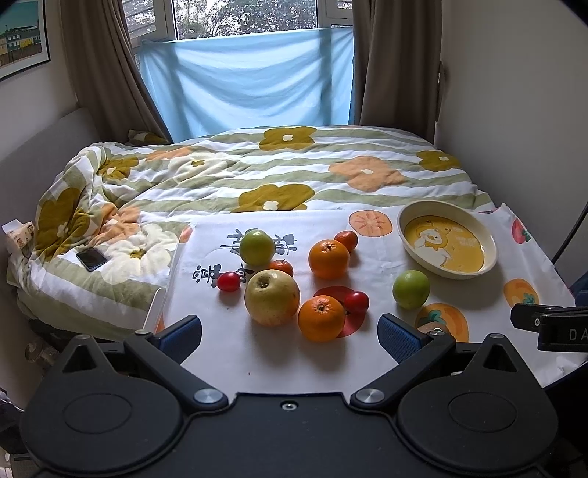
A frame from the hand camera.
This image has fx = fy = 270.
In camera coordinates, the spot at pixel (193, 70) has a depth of 1.31 m.
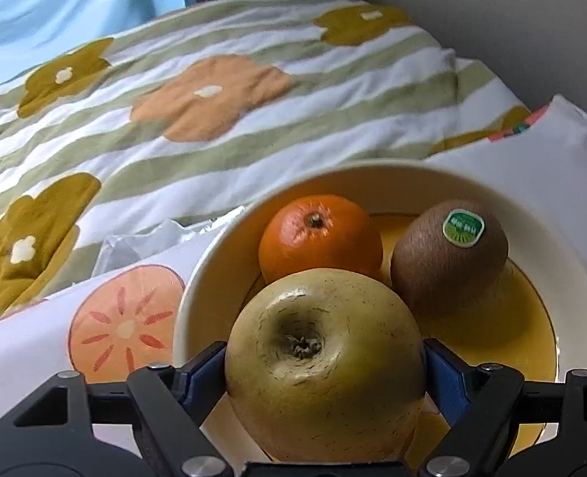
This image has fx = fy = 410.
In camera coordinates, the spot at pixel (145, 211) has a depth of 0.52 m.
